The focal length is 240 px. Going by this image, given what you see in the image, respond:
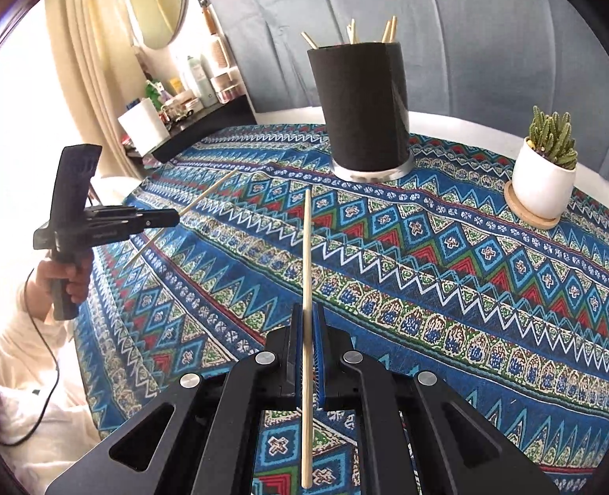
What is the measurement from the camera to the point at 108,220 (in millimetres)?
182

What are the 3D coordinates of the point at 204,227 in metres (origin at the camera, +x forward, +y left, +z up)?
(0.298, 0.130, 0.026)

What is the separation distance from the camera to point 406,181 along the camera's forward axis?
263 mm

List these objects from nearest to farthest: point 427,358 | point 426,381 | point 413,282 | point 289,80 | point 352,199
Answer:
point 426,381 → point 427,358 → point 413,282 → point 352,199 → point 289,80

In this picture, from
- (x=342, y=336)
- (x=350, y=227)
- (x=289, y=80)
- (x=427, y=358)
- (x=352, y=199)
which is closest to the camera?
(x=342, y=336)

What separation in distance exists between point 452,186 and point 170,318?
34.2 centimetres

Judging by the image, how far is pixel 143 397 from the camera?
0.156 metres

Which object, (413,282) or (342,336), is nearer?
(342,336)

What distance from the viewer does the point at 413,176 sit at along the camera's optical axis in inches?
10.44

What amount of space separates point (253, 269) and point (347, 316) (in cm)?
10.3

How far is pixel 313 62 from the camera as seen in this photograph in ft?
0.677

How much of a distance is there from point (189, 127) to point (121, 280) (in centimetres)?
48.8

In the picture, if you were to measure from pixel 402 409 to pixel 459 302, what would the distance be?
12.3cm

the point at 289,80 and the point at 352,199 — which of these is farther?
the point at 289,80

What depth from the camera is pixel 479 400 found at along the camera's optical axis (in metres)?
0.103

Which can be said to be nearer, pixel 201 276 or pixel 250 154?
pixel 201 276

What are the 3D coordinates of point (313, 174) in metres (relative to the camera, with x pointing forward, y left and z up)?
(0.318, -0.013, 0.099)

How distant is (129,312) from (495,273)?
386 mm

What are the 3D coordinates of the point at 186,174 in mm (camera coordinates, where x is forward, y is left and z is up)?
(465, 255, 160)

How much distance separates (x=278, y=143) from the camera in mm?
434

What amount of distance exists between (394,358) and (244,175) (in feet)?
1.102

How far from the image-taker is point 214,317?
0.666ft

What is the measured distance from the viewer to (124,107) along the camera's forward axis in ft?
2.462
